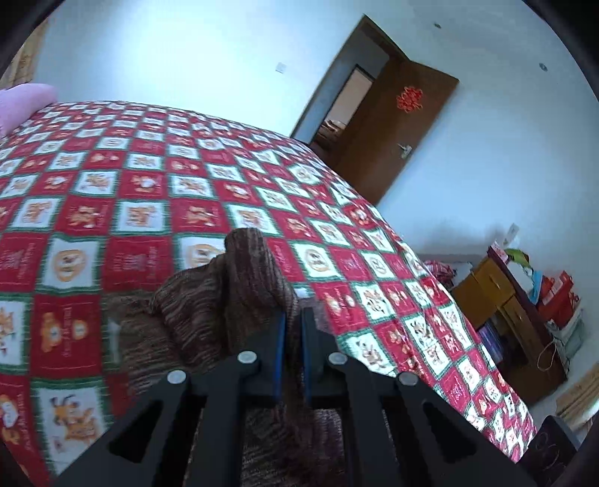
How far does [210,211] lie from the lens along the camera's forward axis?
1.022 feet

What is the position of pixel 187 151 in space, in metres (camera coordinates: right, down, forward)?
(-0.225, -0.220, 0.413)

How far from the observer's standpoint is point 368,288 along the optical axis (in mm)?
350

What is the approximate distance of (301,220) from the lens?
399 mm

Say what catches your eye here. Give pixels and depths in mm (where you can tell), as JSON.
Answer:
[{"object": "brown knit garment", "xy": [210, 299]}, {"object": "red checked bedspread", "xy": [149, 180], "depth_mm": 303}]

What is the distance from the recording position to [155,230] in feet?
0.798

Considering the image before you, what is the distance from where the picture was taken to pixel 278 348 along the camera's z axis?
0.270 ft

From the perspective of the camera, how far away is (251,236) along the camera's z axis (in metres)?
0.134

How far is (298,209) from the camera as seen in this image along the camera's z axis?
42.4 cm

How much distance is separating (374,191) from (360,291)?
196.0cm

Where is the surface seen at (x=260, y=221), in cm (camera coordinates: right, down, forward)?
(-4.8, -4.9, 34.1)

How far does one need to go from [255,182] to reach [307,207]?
0.113m

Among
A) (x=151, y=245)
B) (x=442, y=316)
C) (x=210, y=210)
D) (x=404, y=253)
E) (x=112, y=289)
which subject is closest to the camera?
(x=112, y=289)

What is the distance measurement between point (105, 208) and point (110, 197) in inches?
1.12

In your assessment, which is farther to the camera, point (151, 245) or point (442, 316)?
point (442, 316)

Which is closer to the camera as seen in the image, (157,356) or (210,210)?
(157,356)

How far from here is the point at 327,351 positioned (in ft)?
0.271

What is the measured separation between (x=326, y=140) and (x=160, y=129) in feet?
8.847
